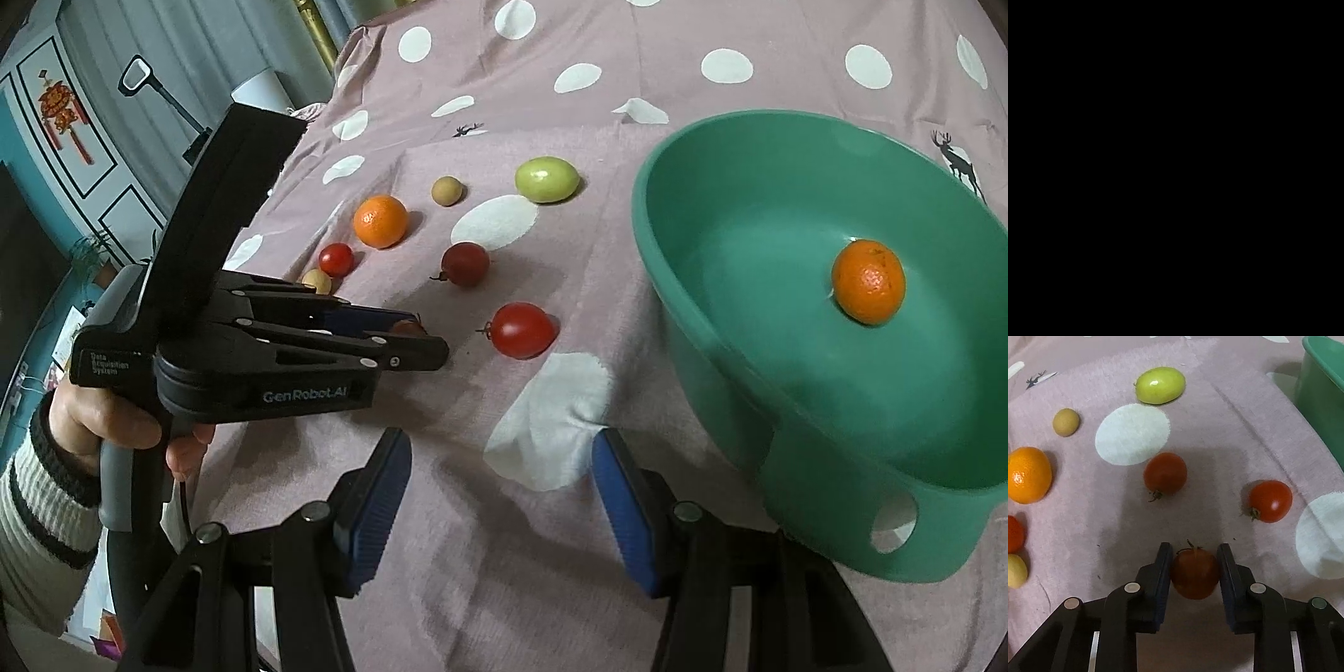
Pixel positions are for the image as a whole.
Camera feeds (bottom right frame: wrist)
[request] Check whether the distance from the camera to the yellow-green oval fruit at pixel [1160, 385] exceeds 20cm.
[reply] no
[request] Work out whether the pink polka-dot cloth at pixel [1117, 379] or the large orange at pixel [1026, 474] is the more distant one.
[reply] the pink polka-dot cloth
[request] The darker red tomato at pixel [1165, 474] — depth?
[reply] roughly 12.6cm
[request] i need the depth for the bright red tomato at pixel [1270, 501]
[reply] roughly 11.6cm
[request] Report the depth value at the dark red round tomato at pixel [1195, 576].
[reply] roughly 10.3cm
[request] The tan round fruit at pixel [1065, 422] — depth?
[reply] roughly 15.7cm
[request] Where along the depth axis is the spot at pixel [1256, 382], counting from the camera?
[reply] roughly 15.1cm
